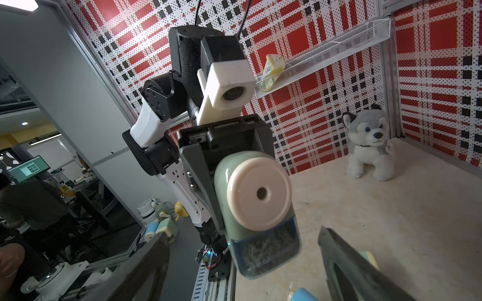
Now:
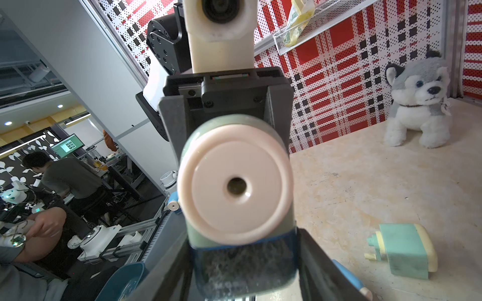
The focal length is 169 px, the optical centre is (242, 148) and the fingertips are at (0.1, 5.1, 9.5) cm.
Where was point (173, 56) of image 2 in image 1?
[166, 106]
